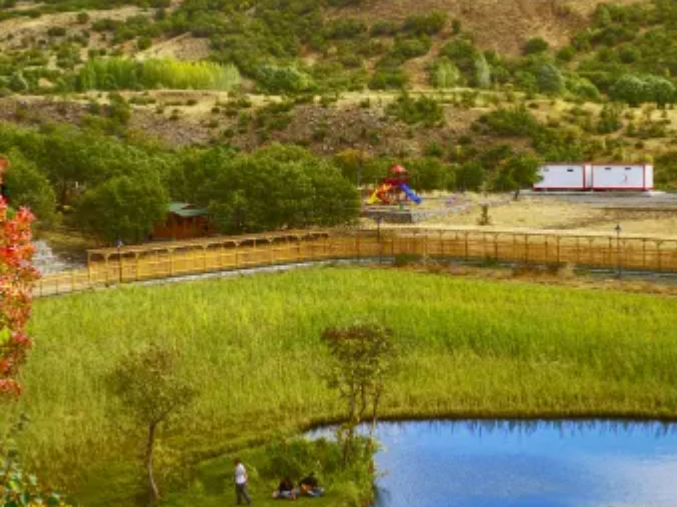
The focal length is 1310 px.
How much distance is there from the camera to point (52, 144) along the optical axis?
66.5 meters

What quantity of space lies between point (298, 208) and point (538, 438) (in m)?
26.1

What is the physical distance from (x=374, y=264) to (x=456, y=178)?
2381 centimetres

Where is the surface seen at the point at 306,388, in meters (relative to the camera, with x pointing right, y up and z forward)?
(-0.85, -3.73, 37.15)

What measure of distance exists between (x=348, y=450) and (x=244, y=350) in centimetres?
919

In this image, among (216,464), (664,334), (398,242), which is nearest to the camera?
(216,464)

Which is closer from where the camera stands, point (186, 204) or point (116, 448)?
point (116, 448)

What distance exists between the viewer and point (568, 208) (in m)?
68.4

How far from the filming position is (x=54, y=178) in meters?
66.8

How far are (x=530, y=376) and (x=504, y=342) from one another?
111 inches

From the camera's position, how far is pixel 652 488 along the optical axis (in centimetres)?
3029

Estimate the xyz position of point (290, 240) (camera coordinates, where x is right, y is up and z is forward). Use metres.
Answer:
(-1.96, 0.57, 55.22)

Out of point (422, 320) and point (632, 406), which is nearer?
point (632, 406)

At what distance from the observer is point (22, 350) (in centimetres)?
1828

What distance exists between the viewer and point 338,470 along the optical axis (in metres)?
30.9

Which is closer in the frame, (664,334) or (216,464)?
(216,464)

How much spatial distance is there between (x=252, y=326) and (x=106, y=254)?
10.2m

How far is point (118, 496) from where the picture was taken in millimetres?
30057

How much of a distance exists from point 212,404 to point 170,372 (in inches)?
55.6

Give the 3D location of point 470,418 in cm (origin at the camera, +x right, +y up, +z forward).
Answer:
(361, -446, 3594)

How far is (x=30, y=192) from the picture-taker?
193 feet

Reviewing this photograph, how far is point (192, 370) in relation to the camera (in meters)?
38.2

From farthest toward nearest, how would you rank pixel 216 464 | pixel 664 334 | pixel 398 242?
pixel 398 242
pixel 664 334
pixel 216 464
